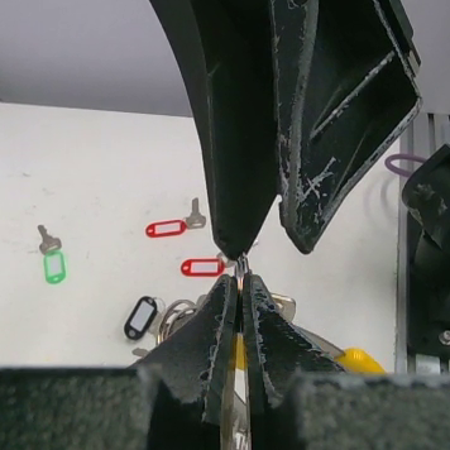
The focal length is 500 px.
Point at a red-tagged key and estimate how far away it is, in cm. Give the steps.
Position in the image: (199, 267)
Edges: (181, 267), (224, 267)
Apparent size = 224 - 181 = 43 px
Real size ≈ 4.8 cm
Depth = focal length * real size / apparent size = 500 * 4.8 / 43 = 55.8 cm
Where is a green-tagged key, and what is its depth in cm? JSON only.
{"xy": [53, 261], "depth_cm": 57.0}
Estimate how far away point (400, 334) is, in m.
0.481
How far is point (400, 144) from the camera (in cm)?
68.7
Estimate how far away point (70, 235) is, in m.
0.596
